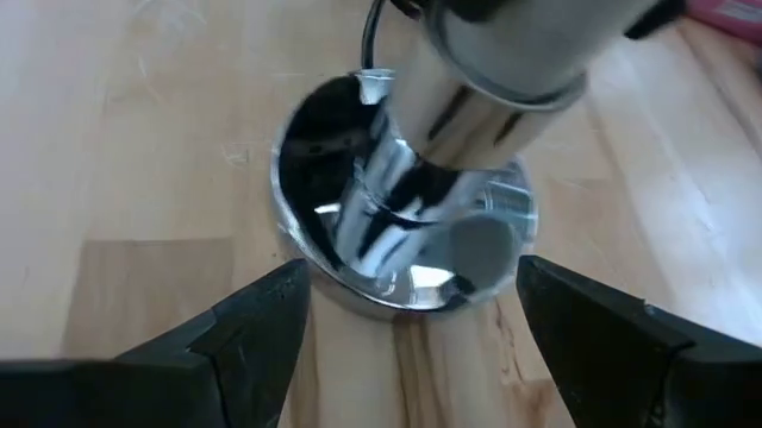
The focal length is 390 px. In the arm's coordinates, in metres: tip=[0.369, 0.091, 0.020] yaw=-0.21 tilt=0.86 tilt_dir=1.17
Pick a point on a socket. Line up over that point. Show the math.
Socket: pixel (405, 238)
Spot straight below the gripper: (404, 293)
Offset right in the picture ≈ -0.001 m
Offset up in the picture ≈ 0.015 m
Picture right, in the arm's axes = (cos(yaw), sin(yaw)) = (cos(-0.21), sin(-0.21)) = (0.978, -0.208)
Picture up, in the arm's axes = (-sin(yaw), cos(yaw)) = (0.208, 0.978)
Move = offset right × picture right + offset up × picture up = -0.001 × (0.978, -0.208) + 0.015 × (0.208, 0.978) = (0.002, 0.015) m
Goal = tip + move = (0.369, 0.091) + (0.002, 0.015) = (0.371, 0.106) m
Distance to move = √(0.002² + 0.015²) = 0.015 m
Already lined up (within 0.02 m)? 0.015 < 0.02, so yes
